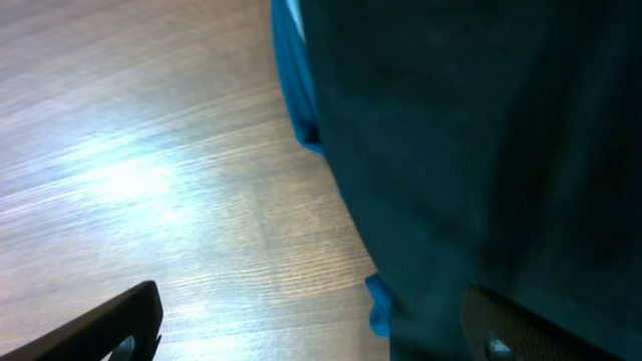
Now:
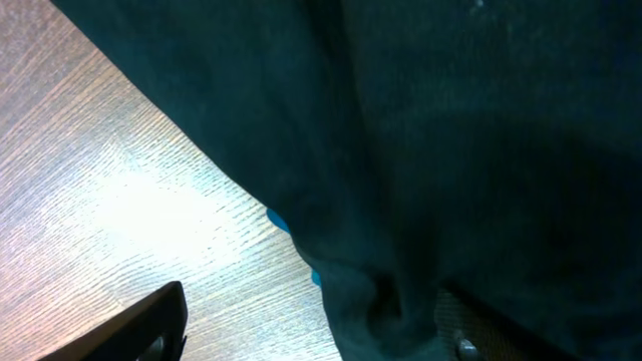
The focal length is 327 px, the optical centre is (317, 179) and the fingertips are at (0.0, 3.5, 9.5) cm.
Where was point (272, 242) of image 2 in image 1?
[347, 292]
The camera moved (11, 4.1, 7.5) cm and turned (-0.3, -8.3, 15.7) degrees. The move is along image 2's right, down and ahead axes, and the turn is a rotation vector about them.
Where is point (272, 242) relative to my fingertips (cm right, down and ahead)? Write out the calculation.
Same point in image 1: (347, 292)
Lens distortion: small
With the camera's turn undone = (347, 292) rotated by (0.3, 8.3, -15.7) degrees = (426, 274)
Parallax in x = 426 - 272 = 154 px
Pixels from centre = 426 - 317 = 109 px
Depth = (focal length × move right - pixels from centre × move ahead) / parallax = (327 × 11 - 109 × 7.5) / 154 = (3597 - 817.5) / 154 = 2779.5 / 154 = 18.0 cm
Right of the camera = (x - centre x) × depth / focal length = (272 - 317) × 18.0 / 327 = -2.5 cm
Down from the camera = (y - centre y) × depth / focal length = (242 - 179) × 18.0 / 327 = 3.5 cm
Offset = (right, down, depth) - fingertips = (-2.5, 3.5, 18.0) - (0.0, 3.5, 9.5) = (-2.5, 0.0, 8.5) cm
If I closed now, would that point be between the fingertips? no
